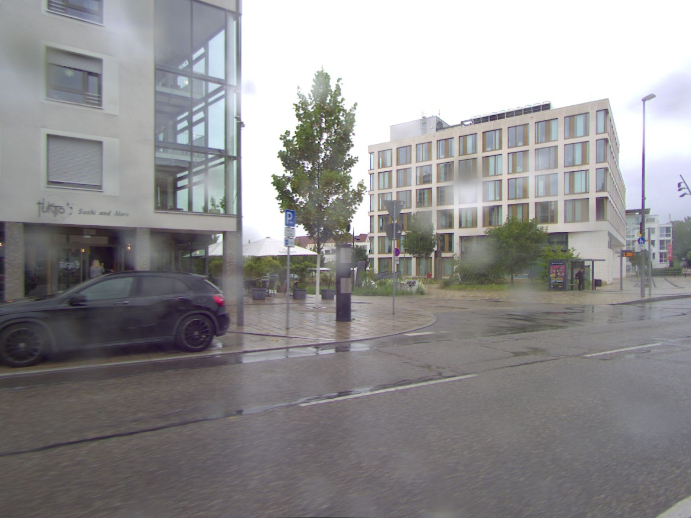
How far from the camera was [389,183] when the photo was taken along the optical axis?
67.1 m

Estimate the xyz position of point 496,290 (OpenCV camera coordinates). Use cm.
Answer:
(1039, 208, 3009)

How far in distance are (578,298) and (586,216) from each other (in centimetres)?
3425

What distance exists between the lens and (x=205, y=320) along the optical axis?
800 cm

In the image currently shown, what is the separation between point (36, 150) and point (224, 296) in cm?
1147

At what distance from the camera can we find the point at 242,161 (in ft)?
34.8

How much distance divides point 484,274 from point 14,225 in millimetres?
36928

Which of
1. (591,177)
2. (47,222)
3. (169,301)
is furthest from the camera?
(591,177)

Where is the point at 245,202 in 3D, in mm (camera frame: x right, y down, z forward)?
(-2540, -1357, 10591)

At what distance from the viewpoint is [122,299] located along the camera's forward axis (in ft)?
23.8

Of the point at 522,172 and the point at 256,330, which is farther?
the point at 522,172

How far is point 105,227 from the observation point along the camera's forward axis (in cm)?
1697

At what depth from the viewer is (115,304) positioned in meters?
7.11

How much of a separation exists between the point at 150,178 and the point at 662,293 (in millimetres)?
27250

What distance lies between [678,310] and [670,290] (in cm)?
1064

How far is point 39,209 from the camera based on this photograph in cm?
1447

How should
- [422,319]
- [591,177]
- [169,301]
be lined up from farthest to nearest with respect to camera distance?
[591,177]
[422,319]
[169,301]

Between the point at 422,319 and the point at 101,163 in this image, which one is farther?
the point at 101,163

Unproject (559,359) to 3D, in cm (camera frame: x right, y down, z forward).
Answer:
(369, 167, 754)

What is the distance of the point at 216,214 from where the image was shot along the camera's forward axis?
18.0 m

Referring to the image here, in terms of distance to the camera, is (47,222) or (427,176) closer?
(47,222)

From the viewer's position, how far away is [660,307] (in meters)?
17.8

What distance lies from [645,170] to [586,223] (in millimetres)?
30191
